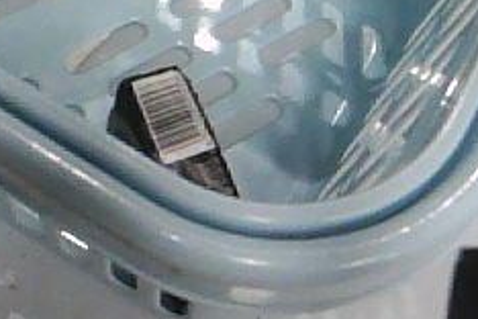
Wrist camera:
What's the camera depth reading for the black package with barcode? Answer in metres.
0.345 metres
